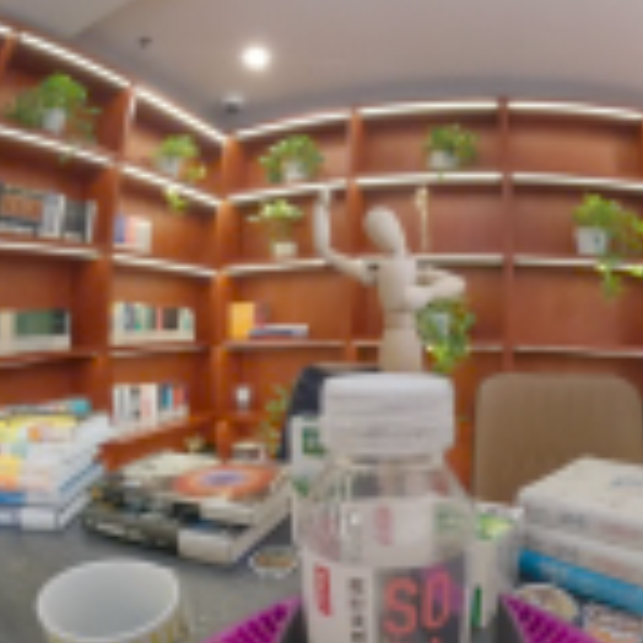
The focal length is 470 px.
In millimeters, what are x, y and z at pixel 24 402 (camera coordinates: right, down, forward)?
(-1301, 267, 1713)

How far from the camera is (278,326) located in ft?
8.813

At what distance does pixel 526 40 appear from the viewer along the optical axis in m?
1.794

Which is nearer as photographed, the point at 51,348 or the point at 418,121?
the point at 51,348

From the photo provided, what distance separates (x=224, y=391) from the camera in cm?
274.0

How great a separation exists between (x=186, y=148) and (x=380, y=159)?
1.058m

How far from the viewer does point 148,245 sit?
2.311 m

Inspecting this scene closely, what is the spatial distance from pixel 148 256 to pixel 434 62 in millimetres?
1710

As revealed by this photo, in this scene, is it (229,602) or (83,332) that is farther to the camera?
(83,332)

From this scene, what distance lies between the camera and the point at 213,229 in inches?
114.45

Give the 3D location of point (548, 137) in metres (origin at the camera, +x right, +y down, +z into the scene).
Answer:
(1.165, -1.065, 2.228)

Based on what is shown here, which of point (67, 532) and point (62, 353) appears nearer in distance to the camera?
point (67, 532)

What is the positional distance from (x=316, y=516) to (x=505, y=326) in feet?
7.314

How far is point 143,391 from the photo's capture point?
2.226 m

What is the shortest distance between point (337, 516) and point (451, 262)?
232.0cm

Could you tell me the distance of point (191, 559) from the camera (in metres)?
0.407

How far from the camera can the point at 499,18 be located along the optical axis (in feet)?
5.558
